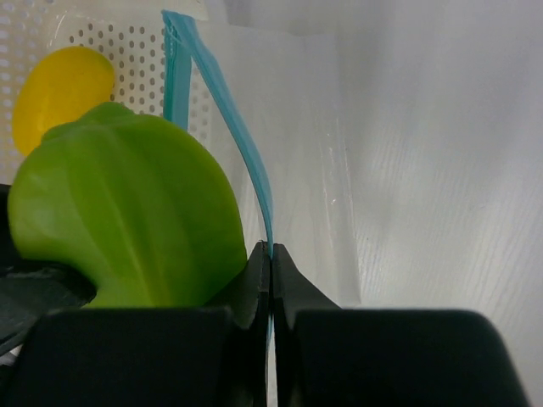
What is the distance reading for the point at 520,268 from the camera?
0.268 meters

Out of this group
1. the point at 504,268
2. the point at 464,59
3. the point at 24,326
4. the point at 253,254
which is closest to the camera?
the point at 24,326

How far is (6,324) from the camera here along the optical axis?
0.080 metres

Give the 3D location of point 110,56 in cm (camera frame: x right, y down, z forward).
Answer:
(-15.0, -13.8, 30.1)

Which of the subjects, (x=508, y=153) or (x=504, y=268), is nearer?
(x=508, y=153)

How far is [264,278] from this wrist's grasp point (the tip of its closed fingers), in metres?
0.049

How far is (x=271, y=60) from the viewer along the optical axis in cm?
27.3

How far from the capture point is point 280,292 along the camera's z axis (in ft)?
0.290

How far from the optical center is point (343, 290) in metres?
0.310

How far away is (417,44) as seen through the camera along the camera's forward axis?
0.246 meters

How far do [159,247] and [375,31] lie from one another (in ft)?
0.781

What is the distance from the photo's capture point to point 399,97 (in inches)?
10.15

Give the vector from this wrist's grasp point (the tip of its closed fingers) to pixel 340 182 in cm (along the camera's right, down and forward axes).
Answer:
(5.8, -4.0, 13.6)

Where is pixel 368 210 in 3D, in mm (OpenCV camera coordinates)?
(80, 3, 285)

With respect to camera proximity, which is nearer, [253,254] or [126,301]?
[126,301]

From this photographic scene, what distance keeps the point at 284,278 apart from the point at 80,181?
61 mm

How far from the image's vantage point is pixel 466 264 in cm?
27.8

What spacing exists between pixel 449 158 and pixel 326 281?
5.90 inches

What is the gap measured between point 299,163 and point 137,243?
0.701 feet

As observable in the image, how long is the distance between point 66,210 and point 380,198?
0.798 feet

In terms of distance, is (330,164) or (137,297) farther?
(330,164)

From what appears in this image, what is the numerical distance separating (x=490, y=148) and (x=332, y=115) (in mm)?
124

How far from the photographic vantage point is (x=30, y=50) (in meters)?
0.300

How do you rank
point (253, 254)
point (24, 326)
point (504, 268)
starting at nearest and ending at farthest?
point (24, 326)
point (253, 254)
point (504, 268)

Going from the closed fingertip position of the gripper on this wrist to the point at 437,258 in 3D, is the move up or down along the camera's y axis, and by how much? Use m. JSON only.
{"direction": "down", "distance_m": 0.024}

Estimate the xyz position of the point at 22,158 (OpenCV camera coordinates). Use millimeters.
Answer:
(-243, -46, 317)

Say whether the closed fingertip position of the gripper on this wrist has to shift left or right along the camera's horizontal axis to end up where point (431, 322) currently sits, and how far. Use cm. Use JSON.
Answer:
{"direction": "right", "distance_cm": 1.8}
